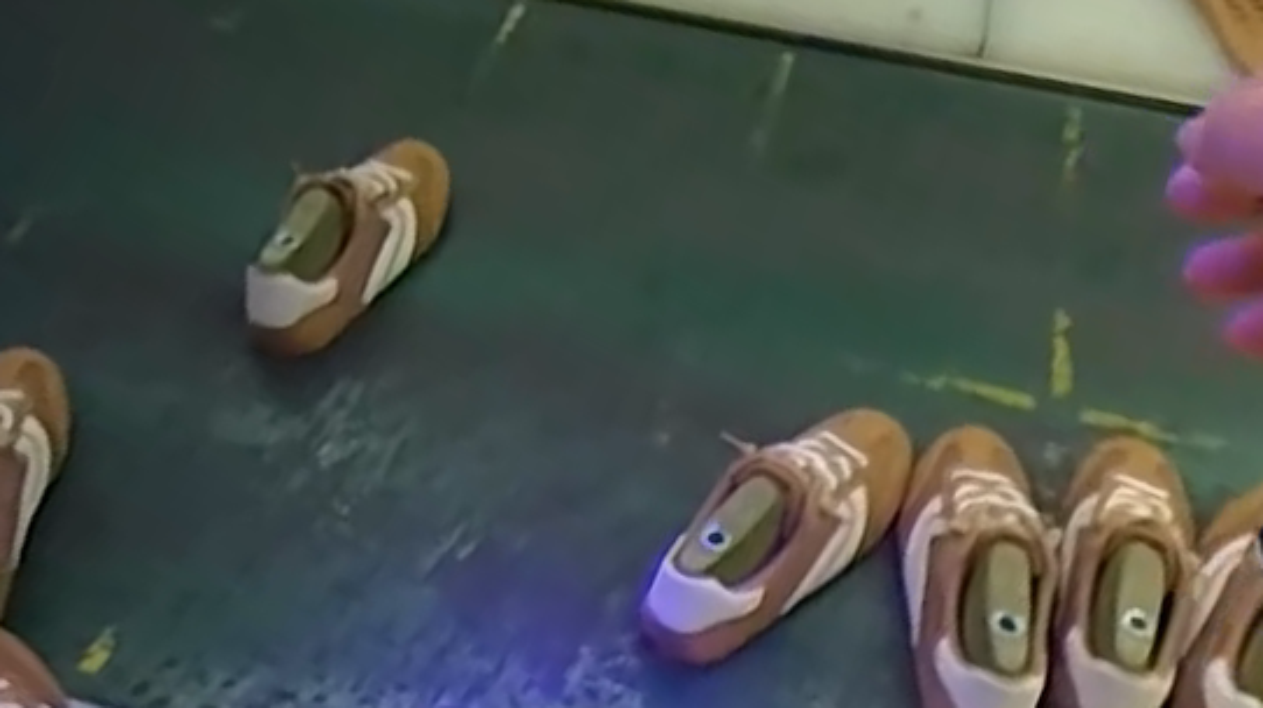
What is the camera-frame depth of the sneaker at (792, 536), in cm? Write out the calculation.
Edge pixels: (839, 411), (718, 659)
True span across the view ≈ 17.3 cm
Span in pixels = √((839 - 718)² + (659 - 411)²) = 276 px
Focal length ≈ 1320 px
Distance from the camera = focal length × true span / span in pixels = 1320 × 17.3 / 276 = 82.7 cm
